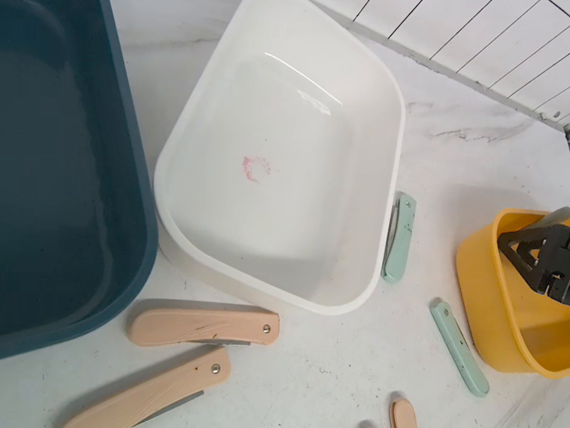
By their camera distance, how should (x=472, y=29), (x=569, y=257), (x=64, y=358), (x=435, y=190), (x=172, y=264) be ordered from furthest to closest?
(x=472, y=29) > (x=435, y=190) > (x=569, y=257) > (x=172, y=264) > (x=64, y=358)

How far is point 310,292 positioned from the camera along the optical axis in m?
0.333

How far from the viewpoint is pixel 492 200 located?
19.70 inches

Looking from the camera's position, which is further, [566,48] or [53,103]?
[566,48]

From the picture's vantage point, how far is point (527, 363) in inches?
13.32

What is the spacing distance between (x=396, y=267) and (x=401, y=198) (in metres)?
0.074

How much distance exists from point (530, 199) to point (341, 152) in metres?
0.332

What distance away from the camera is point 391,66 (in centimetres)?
49.0

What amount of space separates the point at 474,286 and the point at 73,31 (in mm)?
389

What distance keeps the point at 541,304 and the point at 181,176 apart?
1.472 ft

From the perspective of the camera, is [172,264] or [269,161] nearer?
[172,264]

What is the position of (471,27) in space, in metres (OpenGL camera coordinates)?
(0.256, 0.237, -0.531)

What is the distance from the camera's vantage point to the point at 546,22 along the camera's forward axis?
524 mm

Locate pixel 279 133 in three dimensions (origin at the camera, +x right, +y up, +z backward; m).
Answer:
(-0.001, 0.067, -0.378)

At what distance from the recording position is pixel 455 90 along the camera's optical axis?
0.544 meters

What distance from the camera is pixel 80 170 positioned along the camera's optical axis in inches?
11.39

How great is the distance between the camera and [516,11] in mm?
509

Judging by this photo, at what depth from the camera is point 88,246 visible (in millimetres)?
275

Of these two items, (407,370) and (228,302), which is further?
(407,370)

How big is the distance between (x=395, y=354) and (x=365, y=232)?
0.111 m

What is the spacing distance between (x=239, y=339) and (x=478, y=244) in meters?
0.255

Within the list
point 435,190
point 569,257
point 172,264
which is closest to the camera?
point 172,264

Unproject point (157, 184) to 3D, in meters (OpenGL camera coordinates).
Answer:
(-0.069, 0.015, -0.245)
